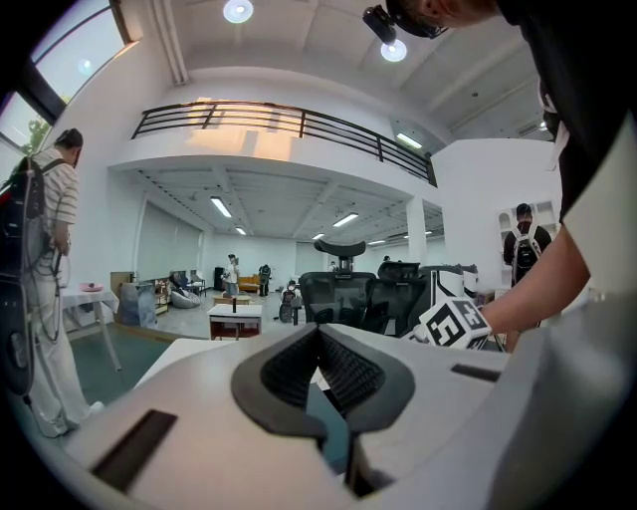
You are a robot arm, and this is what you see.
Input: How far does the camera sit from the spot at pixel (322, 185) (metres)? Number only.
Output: 2.70
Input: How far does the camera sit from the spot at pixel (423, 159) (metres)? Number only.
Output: 2.69
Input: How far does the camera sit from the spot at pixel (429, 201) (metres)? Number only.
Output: 2.44
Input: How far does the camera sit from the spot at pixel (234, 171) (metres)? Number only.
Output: 2.16
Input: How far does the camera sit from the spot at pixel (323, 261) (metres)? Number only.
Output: 5.90
